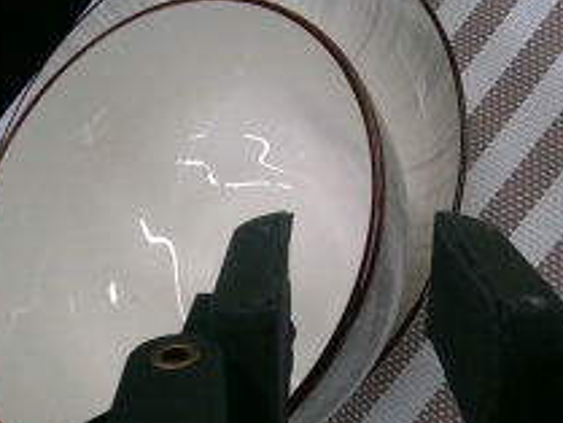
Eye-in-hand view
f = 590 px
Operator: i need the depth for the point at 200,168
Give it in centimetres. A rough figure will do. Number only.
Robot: 20
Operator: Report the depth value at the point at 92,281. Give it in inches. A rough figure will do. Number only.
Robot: 8
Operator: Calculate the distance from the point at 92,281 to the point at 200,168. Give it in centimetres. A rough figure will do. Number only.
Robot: 5
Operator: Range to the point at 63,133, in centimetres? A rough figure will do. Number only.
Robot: 19
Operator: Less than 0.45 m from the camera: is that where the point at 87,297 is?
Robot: Yes
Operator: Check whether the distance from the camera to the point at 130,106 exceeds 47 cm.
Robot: No
